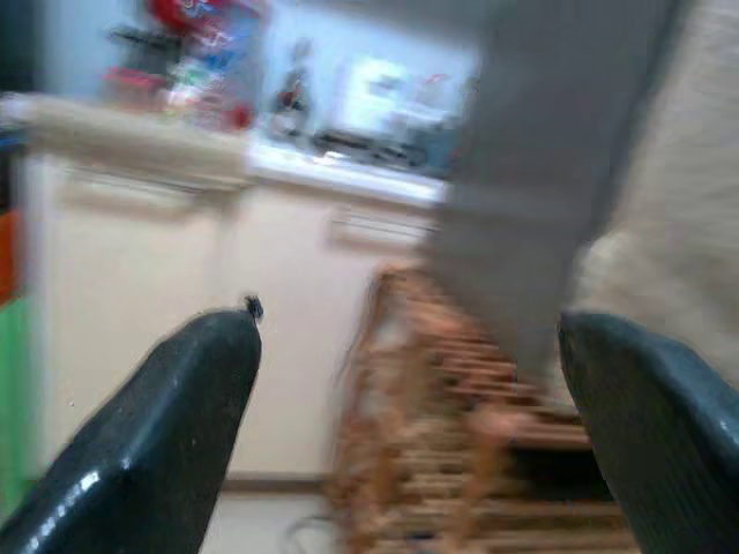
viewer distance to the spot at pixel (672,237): 39.4 cm
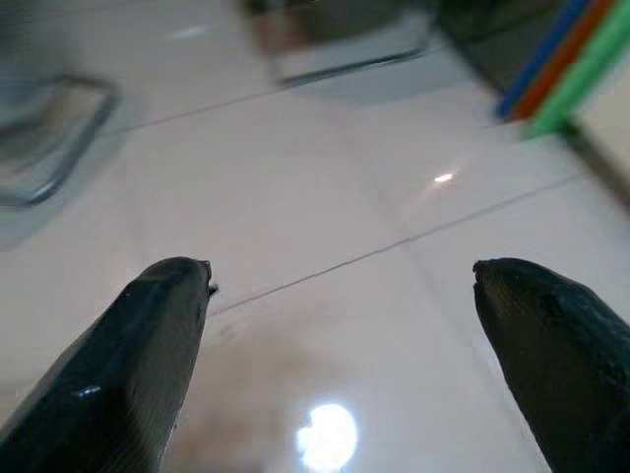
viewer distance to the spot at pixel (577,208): 87.9 cm
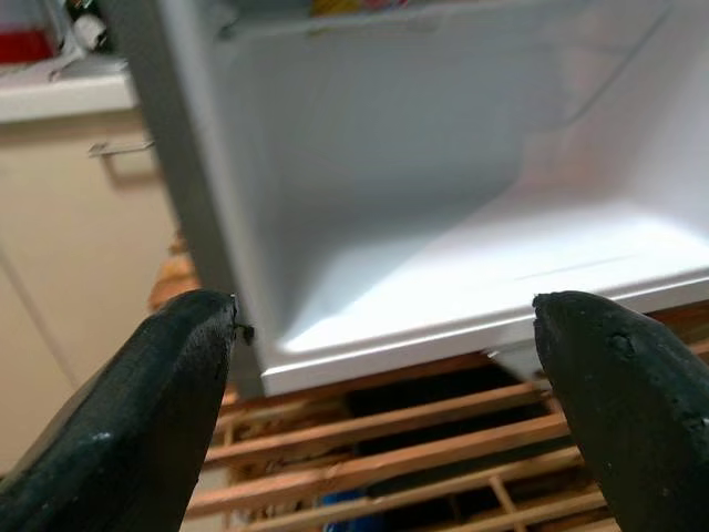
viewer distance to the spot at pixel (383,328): 31.5 cm
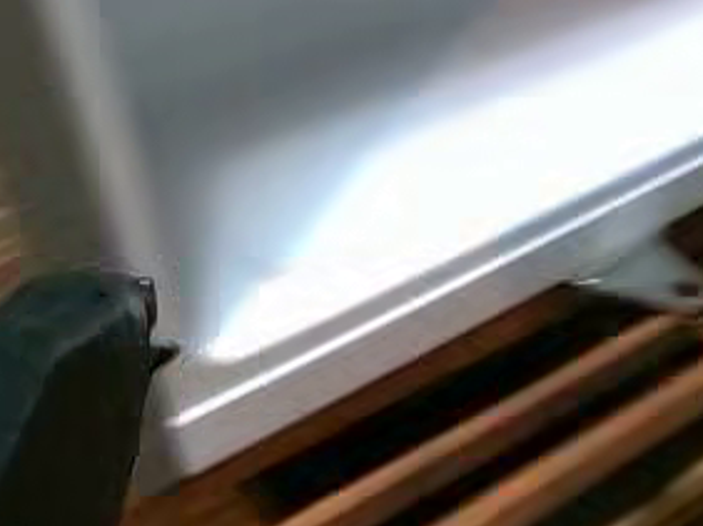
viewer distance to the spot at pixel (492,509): 34.7 cm
